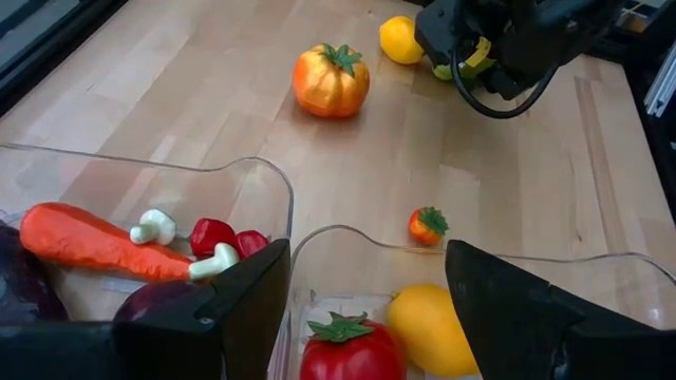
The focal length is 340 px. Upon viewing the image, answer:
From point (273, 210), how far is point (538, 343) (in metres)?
0.269

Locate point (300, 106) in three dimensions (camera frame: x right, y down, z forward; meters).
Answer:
(-0.044, -0.095, 0.372)

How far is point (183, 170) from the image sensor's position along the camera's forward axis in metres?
0.321

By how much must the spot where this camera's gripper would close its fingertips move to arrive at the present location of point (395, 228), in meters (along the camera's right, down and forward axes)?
(0.041, 0.014, 0.212)

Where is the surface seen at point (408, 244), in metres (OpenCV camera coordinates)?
(0.062, 0.047, 0.315)

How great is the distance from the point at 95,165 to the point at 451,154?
0.354m

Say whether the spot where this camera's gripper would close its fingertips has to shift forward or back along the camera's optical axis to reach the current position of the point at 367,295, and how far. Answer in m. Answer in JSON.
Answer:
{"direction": "forward", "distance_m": 0.177}

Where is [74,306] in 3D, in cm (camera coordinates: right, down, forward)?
(-19.7, 8.4, 25.0)

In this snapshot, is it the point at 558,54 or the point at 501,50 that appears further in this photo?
the point at 501,50

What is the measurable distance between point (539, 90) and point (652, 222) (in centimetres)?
21.3

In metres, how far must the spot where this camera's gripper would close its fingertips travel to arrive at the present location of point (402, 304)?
0.156

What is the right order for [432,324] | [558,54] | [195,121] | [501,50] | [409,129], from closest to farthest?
1. [432,324]
2. [558,54]
3. [501,50]
4. [195,121]
5. [409,129]

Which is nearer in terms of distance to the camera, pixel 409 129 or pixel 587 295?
pixel 587 295

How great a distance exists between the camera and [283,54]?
0.422 meters

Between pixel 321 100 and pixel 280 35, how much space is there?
0.504ft

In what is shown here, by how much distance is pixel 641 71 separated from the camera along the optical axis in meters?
0.507

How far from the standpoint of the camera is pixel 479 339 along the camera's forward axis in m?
0.086

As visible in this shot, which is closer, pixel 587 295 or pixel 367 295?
pixel 367 295

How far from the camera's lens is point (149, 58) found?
0.387 m

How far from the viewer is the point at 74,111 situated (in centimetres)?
33.6

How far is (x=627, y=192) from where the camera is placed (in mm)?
387

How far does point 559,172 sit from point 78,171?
1.619 ft

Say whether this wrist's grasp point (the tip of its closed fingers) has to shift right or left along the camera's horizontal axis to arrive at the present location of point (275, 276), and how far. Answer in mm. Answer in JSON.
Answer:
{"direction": "left", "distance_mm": 27}

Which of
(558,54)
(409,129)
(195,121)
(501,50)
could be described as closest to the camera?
(558,54)

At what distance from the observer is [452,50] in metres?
0.303

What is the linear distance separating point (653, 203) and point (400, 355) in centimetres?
37.5

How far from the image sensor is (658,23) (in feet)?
1.550
